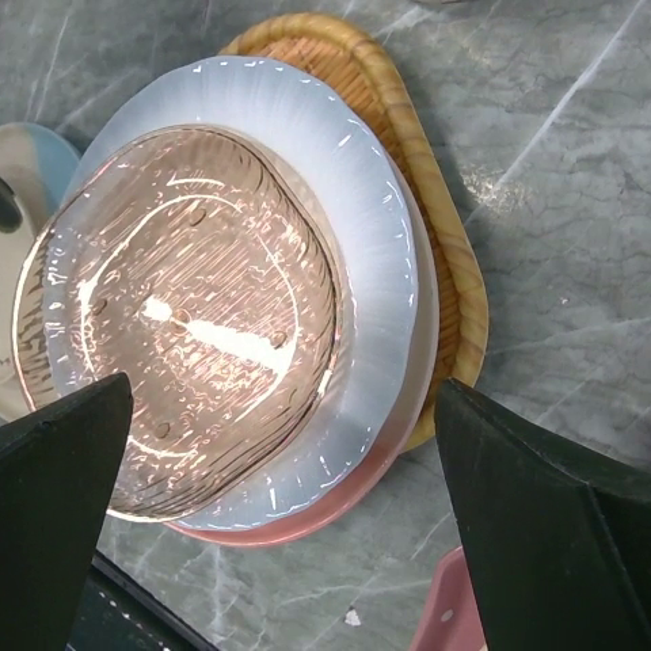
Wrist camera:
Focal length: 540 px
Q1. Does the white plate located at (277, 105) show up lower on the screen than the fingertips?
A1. No.

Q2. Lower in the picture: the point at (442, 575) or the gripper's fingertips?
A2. The point at (442, 575).

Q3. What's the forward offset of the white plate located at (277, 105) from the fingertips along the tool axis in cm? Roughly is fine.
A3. Approximately 10 cm.

